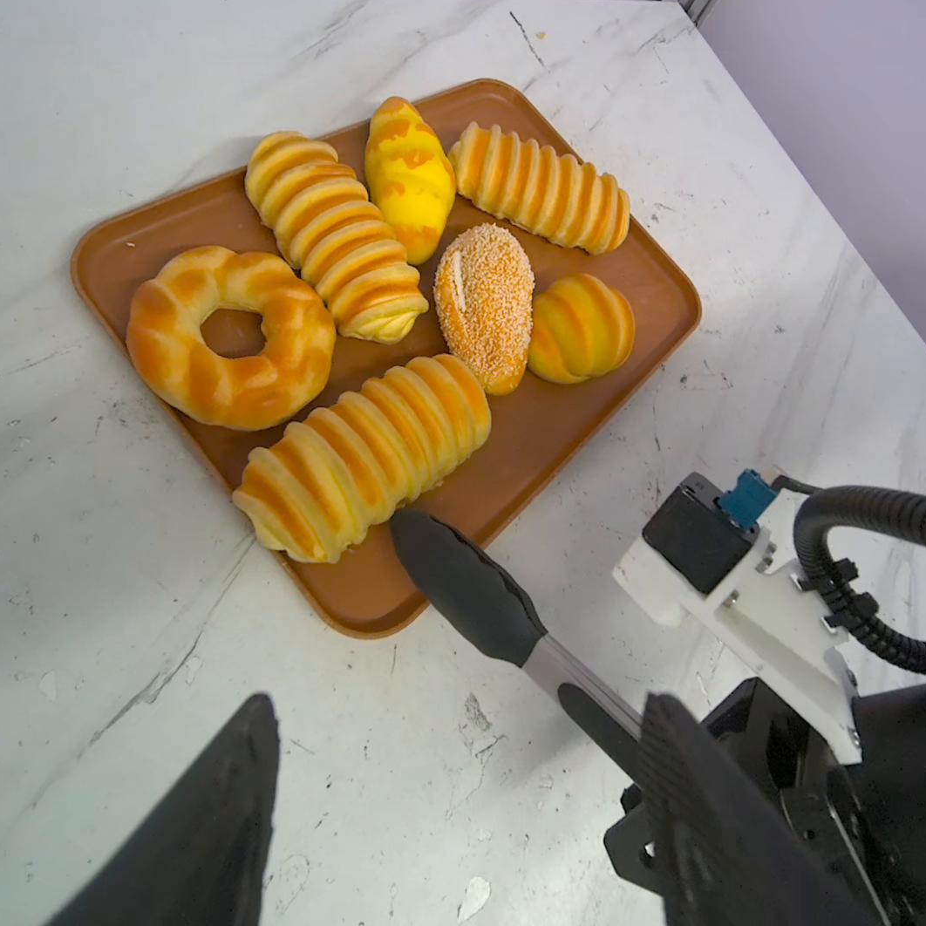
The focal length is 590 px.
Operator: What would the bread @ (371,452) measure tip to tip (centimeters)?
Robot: 13.7
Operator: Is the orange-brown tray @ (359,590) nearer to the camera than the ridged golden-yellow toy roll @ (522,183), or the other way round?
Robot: orange-brown tray
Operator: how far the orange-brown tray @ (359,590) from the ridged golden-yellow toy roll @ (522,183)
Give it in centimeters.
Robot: 28.5
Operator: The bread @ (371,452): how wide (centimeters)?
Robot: 6.0
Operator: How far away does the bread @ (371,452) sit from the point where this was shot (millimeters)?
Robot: 297
